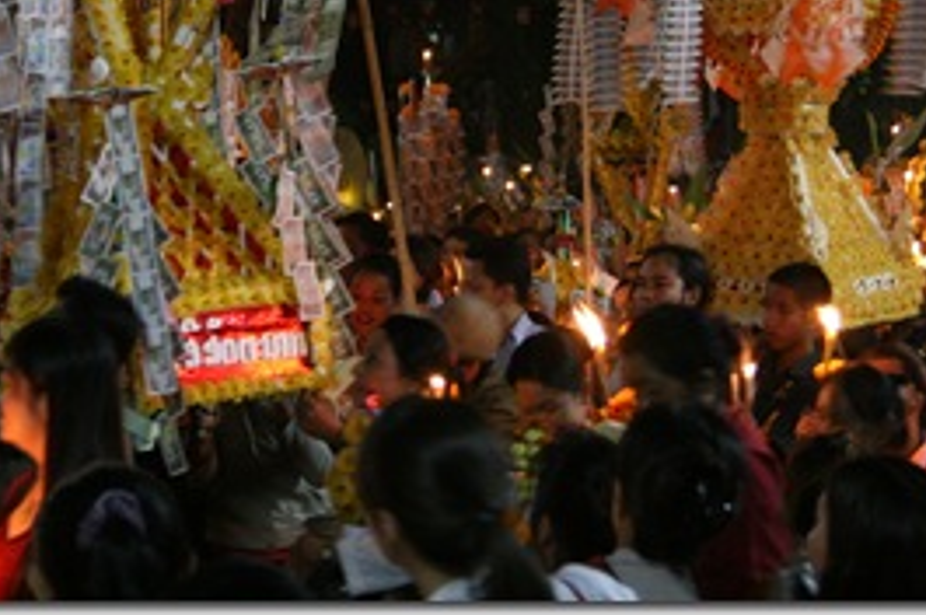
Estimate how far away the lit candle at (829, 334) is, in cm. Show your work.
Endpoints: (829, 302), (832, 358)
Physical size ≈ 16.9 cm
Size in the image = sqrt((832 - 829)^2 + (358 - 302)^2) = 56 px
Focal length ≈ 2380 px
Depth = focal length * physical size / size in the image = 2380 * 16.9 / 56 = 718.2 cm
